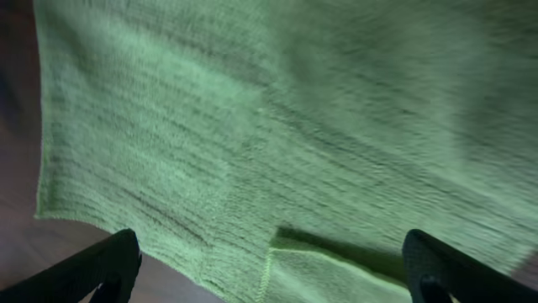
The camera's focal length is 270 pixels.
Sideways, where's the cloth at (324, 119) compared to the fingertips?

Right: 0.029 metres.

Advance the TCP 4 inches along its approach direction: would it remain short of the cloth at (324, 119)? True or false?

False.

